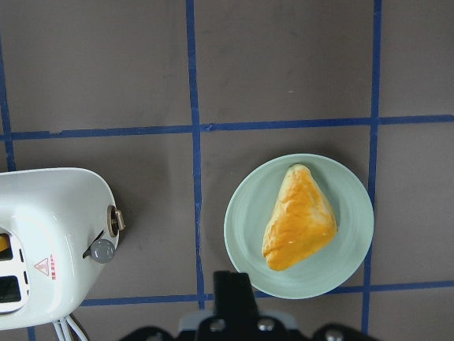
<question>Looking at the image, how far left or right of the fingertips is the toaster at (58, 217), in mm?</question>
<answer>The TCP must translate sideways to align with the toaster at (58, 217), by 148 mm to the left.</answer>
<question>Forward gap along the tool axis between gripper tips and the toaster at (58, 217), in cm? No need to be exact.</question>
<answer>Looking down the gripper's axis, the fingertips are behind the toaster at (58, 217) by 18 cm.</answer>
